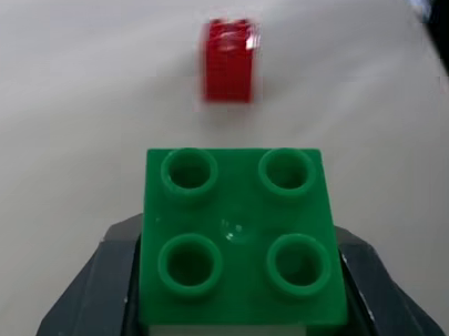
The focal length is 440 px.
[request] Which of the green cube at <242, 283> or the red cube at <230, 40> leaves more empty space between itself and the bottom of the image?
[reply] The red cube
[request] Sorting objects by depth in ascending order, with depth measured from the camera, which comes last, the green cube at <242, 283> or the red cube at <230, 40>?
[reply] The red cube
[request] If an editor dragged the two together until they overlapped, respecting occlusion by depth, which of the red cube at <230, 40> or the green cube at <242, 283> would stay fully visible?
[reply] The green cube
